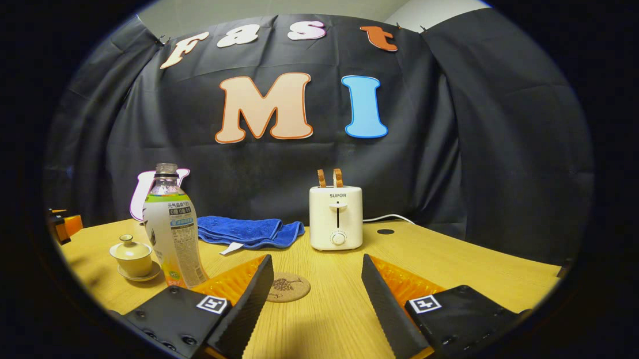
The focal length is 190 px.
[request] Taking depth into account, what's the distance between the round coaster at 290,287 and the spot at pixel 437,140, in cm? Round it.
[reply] I get 88 cm.
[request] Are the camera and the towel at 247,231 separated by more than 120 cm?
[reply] nope
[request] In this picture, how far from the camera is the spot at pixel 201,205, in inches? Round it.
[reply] It's 30 in away.
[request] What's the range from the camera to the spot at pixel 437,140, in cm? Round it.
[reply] Estimated at 74 cm.
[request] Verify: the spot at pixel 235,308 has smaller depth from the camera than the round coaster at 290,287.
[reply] yep
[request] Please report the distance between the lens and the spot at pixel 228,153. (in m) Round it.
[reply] The spot at pixel 228,153 sits about 0.73 m away.
